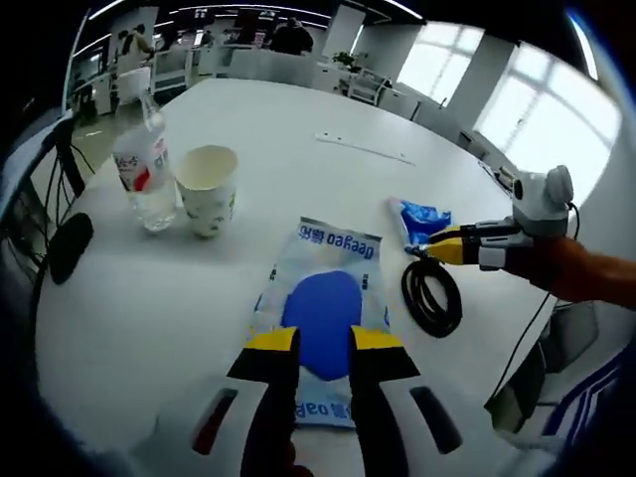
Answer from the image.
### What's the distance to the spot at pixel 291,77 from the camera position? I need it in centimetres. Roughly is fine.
Around 79 centimetres

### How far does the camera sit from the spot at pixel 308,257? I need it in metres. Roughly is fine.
Around 0.22 metres

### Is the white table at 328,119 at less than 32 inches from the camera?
Yes

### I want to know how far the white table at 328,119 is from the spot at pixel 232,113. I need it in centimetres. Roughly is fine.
Around 27 centimetres

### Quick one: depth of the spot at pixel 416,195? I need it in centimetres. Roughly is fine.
Around 41 centimetres

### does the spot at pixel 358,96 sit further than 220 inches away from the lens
No

